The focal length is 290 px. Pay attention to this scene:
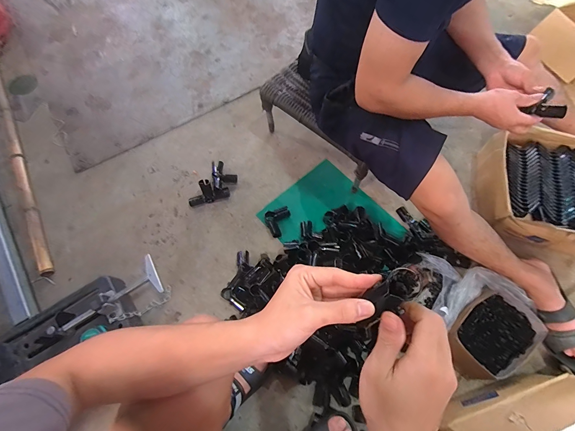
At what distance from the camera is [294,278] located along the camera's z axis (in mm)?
325

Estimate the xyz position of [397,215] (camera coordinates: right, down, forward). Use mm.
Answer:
(346, -1, 924)

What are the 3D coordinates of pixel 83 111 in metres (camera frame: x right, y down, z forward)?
(-0.757, -0.387, 1.087)

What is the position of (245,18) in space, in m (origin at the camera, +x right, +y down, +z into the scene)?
(-0.186, -0.876, 1.303)

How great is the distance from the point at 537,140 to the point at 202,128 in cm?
110.7

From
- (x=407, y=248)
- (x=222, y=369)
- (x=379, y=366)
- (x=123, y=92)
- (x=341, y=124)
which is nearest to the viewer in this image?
(x=379, y=366)

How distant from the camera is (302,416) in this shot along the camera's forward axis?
0.704 metres

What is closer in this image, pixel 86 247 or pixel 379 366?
pixel 379 366

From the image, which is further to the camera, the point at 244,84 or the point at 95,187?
the point at 244,84

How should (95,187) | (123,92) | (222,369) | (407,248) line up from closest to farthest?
(222,369), (407,248), (95,187), (123,92)

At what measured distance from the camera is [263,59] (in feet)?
3.926

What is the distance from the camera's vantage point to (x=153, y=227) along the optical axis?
915 mm

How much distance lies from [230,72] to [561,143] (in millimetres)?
1161

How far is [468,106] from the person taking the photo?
630 millimetres

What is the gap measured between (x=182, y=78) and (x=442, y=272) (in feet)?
3.760

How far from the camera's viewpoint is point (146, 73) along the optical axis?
1.158 m

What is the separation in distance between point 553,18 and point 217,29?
132.6cm

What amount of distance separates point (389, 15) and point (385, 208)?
56.6 cm

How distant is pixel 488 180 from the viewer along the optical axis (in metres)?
0.889

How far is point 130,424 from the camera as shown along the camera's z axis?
1.202 feet

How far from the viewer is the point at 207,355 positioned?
1.012ft

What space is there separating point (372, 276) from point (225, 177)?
2.414ft

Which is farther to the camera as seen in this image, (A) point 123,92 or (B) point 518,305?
(A) point 123,92
